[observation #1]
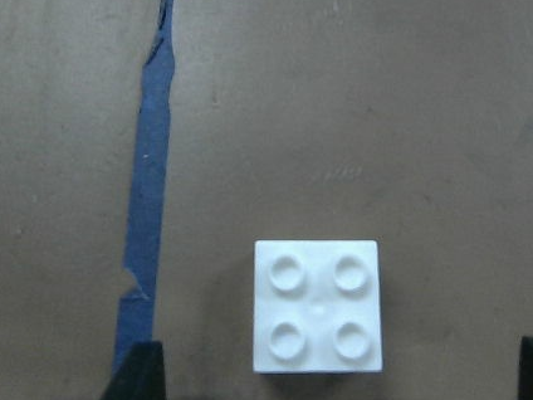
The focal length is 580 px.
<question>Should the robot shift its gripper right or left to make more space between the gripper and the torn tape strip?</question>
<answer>Right.</answer>
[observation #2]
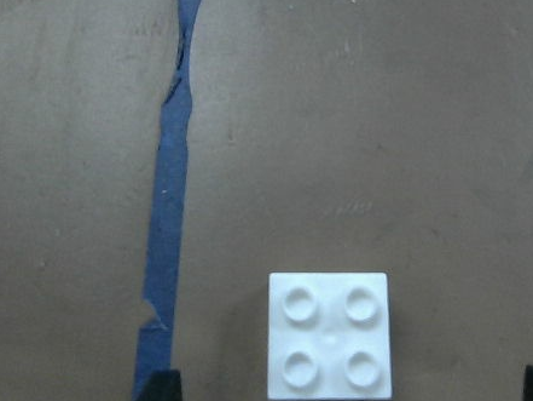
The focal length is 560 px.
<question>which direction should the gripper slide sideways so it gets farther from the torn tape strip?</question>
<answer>Right.</answer>
